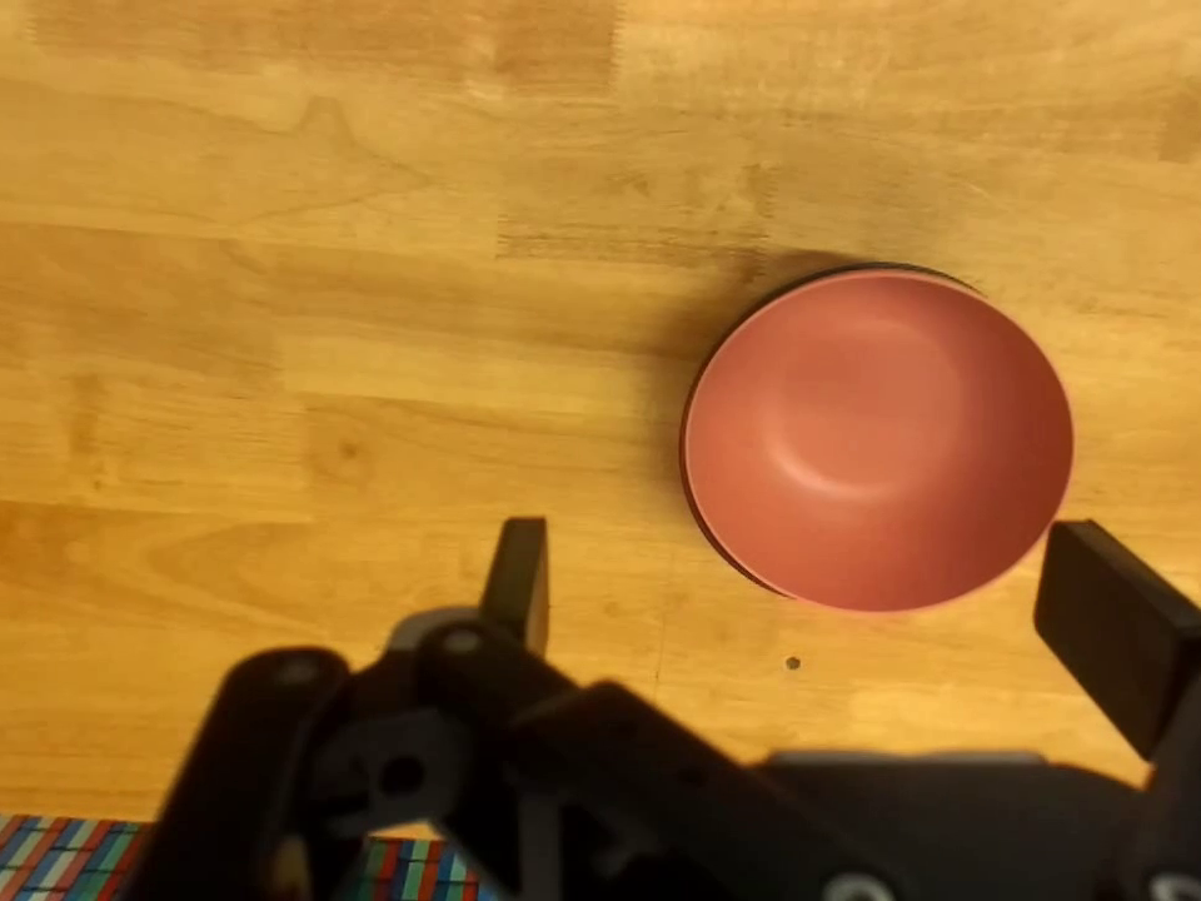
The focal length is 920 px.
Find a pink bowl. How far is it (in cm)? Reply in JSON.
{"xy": [880, 439], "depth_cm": 50.5}
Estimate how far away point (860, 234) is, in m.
0.467
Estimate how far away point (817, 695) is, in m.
0.566
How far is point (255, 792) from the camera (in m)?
0.088
